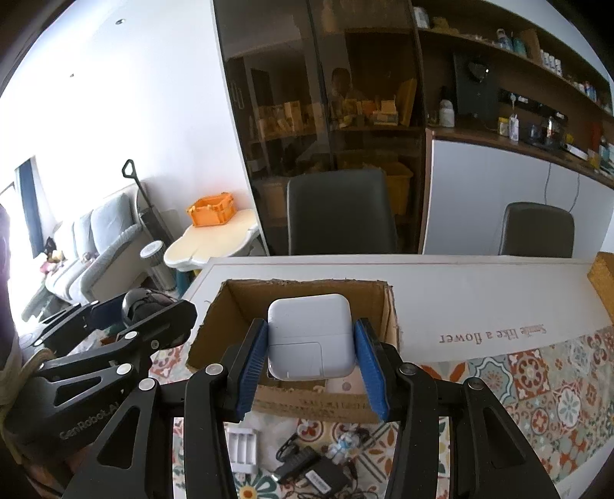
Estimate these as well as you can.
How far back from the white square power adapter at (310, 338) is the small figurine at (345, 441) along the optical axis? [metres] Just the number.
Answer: 0.128
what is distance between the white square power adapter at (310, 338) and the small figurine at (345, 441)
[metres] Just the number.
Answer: 0.236
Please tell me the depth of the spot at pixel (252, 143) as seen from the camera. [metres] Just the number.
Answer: 1.002
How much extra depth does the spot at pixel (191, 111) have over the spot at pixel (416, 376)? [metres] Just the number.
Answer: 1.116
